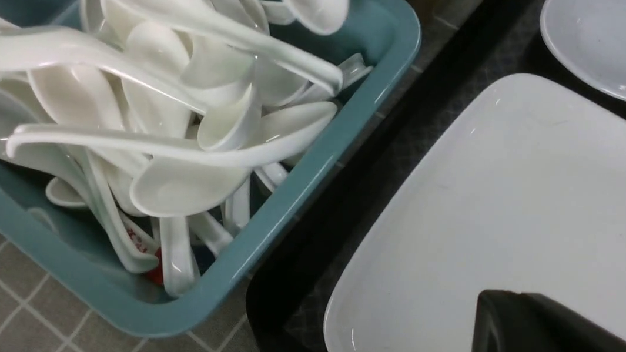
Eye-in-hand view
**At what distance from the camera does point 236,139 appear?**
It's roughly 25.3 centimeters from the lens.

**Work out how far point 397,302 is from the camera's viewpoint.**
Depth: 30.5 centimeters.

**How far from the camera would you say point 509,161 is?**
33.7 centimeters from the camera.

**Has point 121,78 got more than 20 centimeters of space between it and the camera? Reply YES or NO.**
YES

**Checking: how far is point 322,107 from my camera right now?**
Around 28.1 centimeters.

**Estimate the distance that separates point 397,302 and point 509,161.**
I get 11.7 centimeters.

